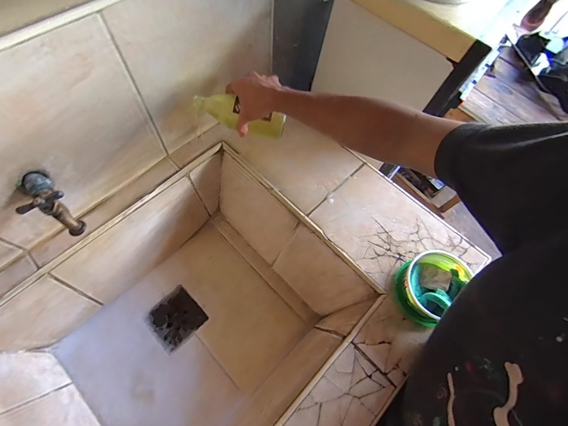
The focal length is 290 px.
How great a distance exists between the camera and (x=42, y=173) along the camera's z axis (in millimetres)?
444

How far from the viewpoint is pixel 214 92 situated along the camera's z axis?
1.926 feet

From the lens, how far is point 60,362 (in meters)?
0.59

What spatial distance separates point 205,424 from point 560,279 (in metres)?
0.62

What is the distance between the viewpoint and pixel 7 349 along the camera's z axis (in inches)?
21.02

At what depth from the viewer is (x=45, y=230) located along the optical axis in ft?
1.71

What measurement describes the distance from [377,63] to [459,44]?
171mm

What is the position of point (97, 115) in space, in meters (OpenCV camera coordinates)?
(-0.288, -0.151, 0.448)

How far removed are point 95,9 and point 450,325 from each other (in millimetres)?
589

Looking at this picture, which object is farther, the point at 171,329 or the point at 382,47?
the point at 171,329

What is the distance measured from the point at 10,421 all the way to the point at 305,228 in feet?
1.89

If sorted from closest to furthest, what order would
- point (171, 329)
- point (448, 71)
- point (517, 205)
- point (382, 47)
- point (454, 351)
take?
point (517, 205), point (454, 351), point (448, 71), point (382, 47), point (171, 329)

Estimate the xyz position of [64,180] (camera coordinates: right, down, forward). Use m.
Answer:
(-0.359, -0.054, 0.475)

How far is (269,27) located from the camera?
1.946 ft

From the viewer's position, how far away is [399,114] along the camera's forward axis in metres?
0.34

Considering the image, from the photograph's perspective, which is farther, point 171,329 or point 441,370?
point 171,329

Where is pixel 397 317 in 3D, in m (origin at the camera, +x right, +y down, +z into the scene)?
(0.195, 0.181, 0.499)

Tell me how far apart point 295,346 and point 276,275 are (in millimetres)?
162

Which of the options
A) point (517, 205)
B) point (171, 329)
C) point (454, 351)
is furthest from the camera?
point (171, 329)

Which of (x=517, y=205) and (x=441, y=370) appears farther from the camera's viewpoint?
(x=441, y=370)

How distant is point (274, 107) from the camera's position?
453mm

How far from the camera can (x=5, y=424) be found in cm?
45.2

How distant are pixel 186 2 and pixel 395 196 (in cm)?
50.1
